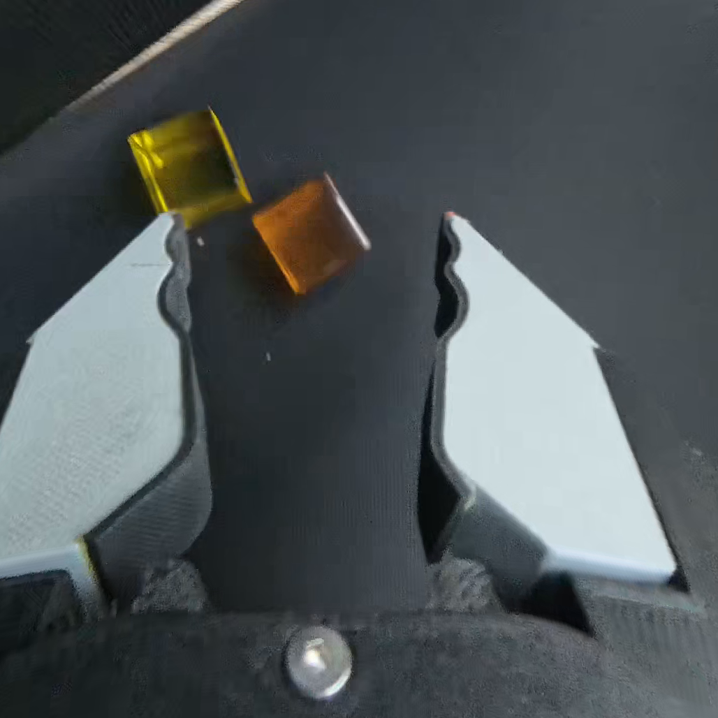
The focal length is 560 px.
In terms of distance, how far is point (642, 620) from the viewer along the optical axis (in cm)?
6.4

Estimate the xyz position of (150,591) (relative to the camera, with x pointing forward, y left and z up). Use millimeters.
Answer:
(61, 22, -23)

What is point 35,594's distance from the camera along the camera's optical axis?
6.0 cm

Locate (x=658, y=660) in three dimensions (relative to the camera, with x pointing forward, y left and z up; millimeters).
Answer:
(61, -28, -27)

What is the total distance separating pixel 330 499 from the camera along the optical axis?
0.186 meters

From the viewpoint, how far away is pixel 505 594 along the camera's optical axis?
0.075 m

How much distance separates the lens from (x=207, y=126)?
15.2 cm

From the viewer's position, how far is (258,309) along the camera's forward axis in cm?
17.7

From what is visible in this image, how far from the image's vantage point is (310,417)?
182mm

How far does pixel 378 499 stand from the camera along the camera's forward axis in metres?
0.188

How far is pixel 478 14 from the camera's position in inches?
6.64
